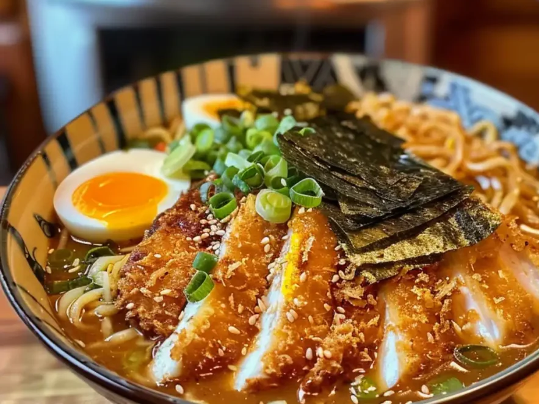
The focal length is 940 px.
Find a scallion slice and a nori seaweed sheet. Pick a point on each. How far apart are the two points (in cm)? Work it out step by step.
Scallion slice: pixel (475, 355), depth ≈ 32.6 cm
Nori seaweed sheet: pixel (436, 235), depth ≈ 34.2 cm
Offset across the image ≈ 4.3 cm
Depth offset = 34.2 - 32.6 = 1.6 cm
Total distance = sqrt(offset across the image^2 + depth offset^2) = sqrt(4.3^2 + 1.6^2) = 4.6 cm
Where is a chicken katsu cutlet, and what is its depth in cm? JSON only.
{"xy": [224, 303], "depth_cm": 32.4}
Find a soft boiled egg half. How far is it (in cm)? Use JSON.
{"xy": [116, 195], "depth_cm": 39.0}
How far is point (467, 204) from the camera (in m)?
0.36
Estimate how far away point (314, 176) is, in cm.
35.5
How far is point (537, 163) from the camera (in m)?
0.44
